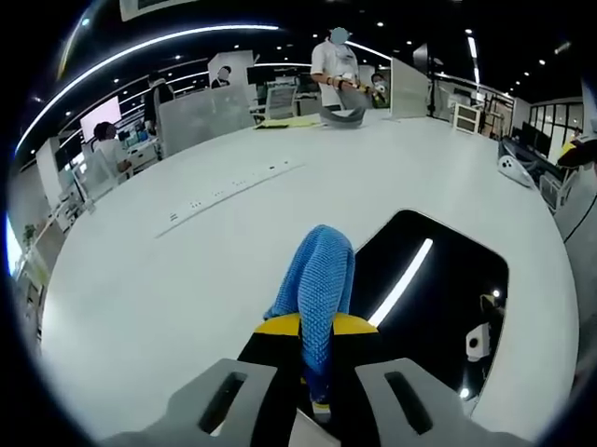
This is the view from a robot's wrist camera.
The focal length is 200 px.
i need the depth for the person at (338, 70)
[m] Digits only.
1.110
Give the pixel coordinates of the blue knitted cleaning cloth.
(317, 284)
Using depth, how far is the spot at pixel (409, 261) from the spot at pixel (397, 298) (m)? Digits only.
0.043
Given the spot at pixel (228, 229) and the spot at pixel (378, 338), return the one closer to the camera.
spot at pixel (378, 338)
Any inset power strip in view? (Y/N)
Y.
Find the large white table and give the pixel.
(168, 279)
